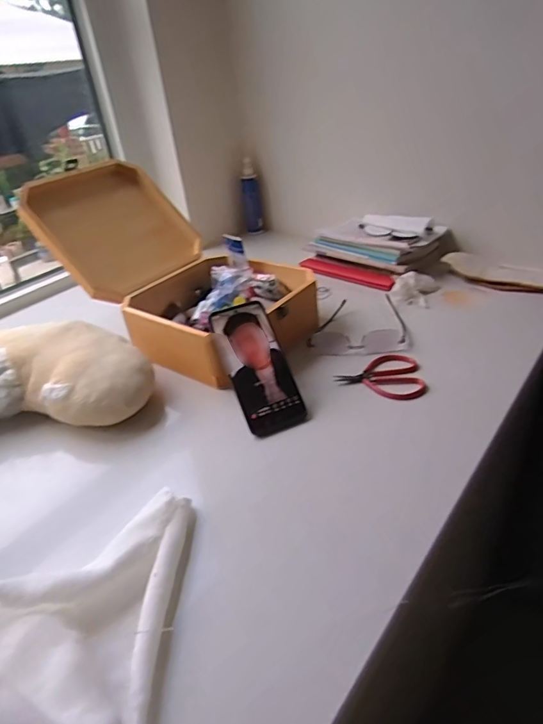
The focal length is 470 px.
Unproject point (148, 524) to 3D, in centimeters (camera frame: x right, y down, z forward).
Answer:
(-11.5, 15.2, 44.0)

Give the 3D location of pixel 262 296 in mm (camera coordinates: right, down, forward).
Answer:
(-15, -107, 775)

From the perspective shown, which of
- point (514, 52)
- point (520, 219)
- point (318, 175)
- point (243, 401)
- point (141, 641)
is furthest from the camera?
point (318, 175)

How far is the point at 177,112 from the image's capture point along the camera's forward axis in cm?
116.3

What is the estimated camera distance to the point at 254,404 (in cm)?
57.0

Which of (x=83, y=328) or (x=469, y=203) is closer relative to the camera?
(x=83, y=328)

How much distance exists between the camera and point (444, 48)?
0.863m

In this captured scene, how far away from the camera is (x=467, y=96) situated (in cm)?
85.4

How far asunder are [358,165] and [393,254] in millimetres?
312

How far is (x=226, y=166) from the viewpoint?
46.79 inches

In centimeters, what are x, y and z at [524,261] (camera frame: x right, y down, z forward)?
(47.0, -18.7, 87.7)

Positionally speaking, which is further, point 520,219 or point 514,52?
point 520,219

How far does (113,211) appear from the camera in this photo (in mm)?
847

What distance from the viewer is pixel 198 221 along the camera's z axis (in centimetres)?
124.2

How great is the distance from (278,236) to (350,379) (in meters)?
0.701

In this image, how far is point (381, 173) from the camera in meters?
1.021

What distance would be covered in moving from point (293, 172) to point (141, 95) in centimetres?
37.3

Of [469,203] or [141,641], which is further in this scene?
[469,203]

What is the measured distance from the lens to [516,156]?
0.845 m

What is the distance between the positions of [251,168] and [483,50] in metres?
0.527

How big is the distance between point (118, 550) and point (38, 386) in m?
0.284

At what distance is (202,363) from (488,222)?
63.0cm

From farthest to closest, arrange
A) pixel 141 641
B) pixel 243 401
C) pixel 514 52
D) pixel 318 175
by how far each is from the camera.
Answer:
pixel 318 175 > pixel 514 52 > pixel 243 401 > pixel 141 641
